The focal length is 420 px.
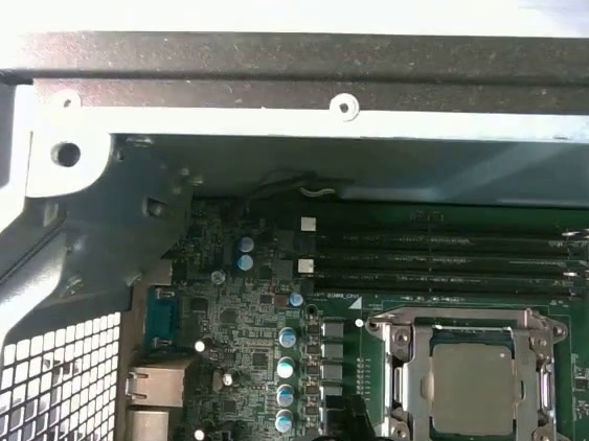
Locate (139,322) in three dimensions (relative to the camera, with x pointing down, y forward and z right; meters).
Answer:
(0.049, 0.197, -0.075)

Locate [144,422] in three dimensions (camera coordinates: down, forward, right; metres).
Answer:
(0.091, 0.185, -0.068)

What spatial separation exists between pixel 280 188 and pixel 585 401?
0.617 feet

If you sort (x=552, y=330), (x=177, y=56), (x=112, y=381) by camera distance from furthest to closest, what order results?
(x=552, y=330) > (x=112, y=381) > (x=177, y=56)

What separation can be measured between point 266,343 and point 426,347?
80 millimetres

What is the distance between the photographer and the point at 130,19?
73 millimetres

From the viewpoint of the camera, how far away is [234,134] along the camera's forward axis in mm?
73

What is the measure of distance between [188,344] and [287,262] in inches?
2.62

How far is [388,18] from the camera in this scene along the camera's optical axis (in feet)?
0.24

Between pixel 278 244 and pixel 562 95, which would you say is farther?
pixel 278 244

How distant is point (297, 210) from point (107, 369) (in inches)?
4.56

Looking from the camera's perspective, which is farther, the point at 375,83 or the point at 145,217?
the point at 145,217

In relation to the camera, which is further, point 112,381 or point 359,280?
point 359,280

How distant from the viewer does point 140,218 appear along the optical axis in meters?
0.13

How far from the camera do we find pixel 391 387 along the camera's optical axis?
205 millimetres

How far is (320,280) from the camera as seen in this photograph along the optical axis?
8.46 inches

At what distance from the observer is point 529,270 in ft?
0.71

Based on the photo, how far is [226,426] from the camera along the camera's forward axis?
20.2 cm

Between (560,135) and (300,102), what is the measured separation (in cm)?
4.6

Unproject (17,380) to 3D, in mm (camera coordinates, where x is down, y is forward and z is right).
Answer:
(45, 113, -77)

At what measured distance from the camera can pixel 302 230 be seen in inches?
7.94

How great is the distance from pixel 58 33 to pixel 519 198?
0.653 feet

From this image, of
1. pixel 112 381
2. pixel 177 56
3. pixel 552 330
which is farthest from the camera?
pixel 552 330
